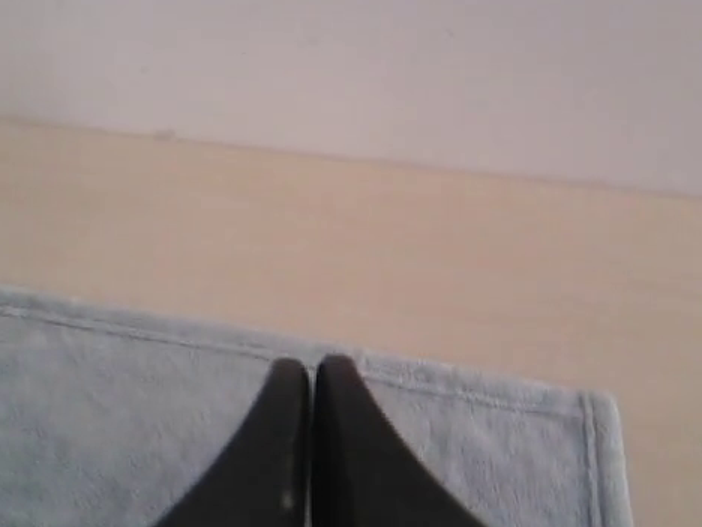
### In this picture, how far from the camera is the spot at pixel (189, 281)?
530 millimeters.

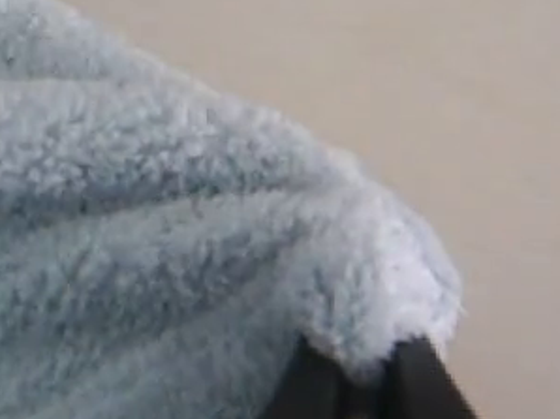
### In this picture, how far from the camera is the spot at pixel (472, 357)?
198 millimeters.

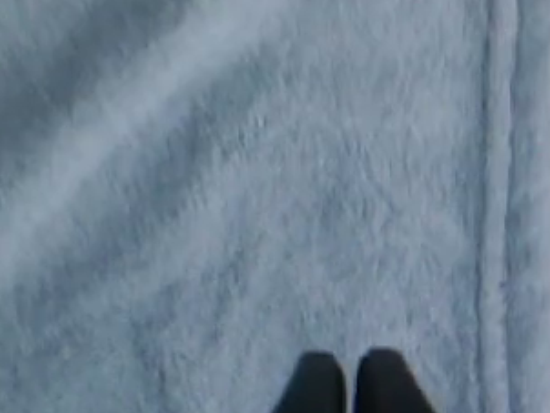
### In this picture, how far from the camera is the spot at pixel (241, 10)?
192 millimeters.

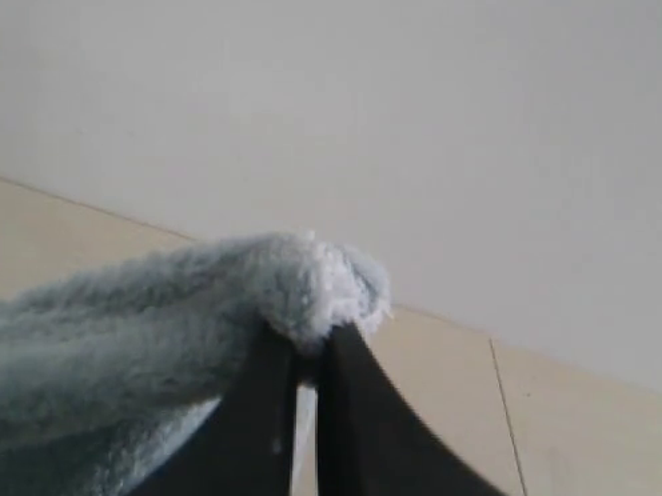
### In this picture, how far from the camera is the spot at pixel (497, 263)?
710 millimeters.

